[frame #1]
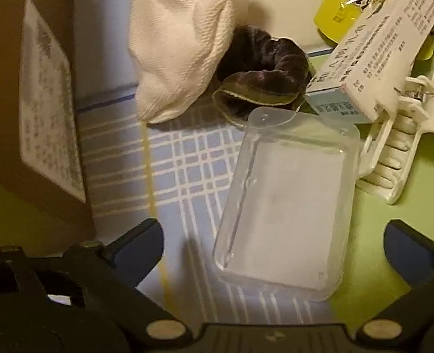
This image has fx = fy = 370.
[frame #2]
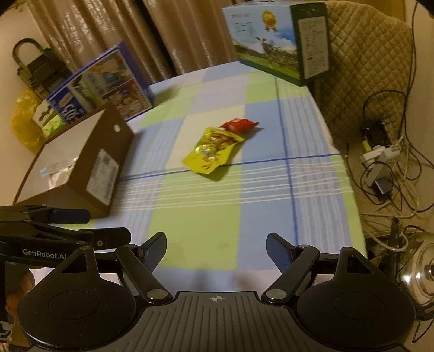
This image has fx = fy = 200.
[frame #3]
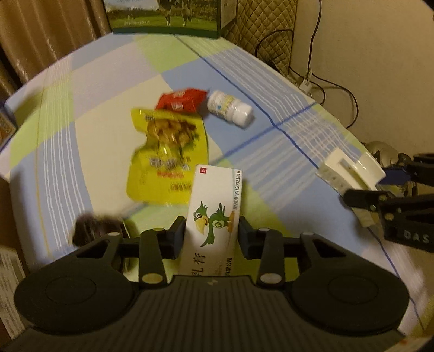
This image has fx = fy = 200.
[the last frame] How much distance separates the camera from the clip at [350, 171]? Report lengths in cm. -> 16.9
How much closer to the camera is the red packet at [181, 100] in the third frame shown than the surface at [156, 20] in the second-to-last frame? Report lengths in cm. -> 85.8
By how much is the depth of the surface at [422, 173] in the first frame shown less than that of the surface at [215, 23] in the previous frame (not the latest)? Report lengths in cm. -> 94.4
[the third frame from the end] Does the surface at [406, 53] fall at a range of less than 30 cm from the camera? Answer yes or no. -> Yes
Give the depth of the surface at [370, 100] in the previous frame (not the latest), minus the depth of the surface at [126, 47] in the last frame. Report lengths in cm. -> 18.7
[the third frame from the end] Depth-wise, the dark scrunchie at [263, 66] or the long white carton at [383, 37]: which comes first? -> long white carton
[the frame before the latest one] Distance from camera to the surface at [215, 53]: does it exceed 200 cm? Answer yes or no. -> No
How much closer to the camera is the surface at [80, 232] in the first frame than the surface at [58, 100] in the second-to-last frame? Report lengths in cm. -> 24.3
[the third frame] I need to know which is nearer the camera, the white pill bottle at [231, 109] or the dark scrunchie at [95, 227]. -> dark scrunchie
